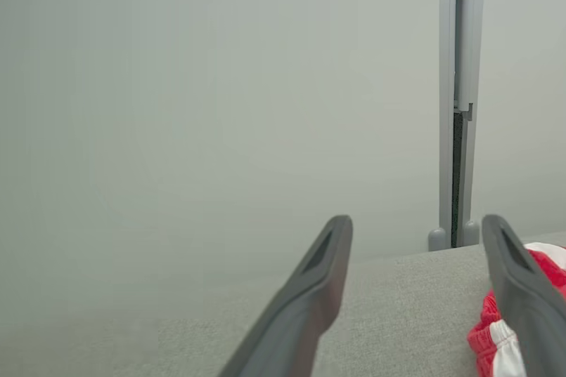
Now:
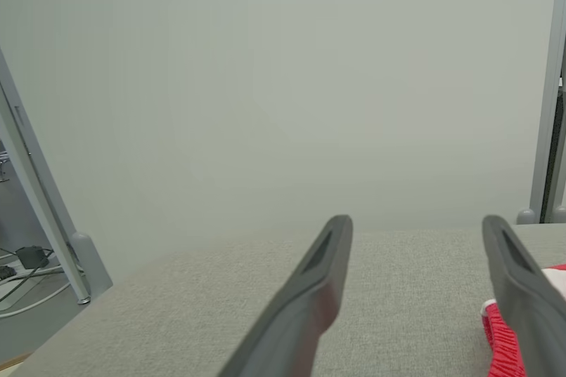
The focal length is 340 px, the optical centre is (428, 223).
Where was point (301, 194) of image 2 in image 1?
[186, 235]
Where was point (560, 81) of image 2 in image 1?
[455, 101]
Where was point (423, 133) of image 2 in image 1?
[319, 159]
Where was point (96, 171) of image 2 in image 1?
out of view
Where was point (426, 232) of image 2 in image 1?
hidden
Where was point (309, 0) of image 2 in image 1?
[168, 21]
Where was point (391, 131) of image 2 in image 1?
[282, 160]
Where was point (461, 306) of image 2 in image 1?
[338, 373]
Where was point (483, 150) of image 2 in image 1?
[385, 173]
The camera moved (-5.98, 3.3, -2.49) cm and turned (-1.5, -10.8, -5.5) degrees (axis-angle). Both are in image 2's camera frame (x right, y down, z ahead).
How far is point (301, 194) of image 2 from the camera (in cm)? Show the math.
In image 1: (186, 235)
Lens distortion: too large to triangulate
Estimated depth ≈ 74.4 cm
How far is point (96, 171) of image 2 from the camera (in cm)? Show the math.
In image 1: out of view, so can't triangulate
Estimated depth ≈ 71.1 cm
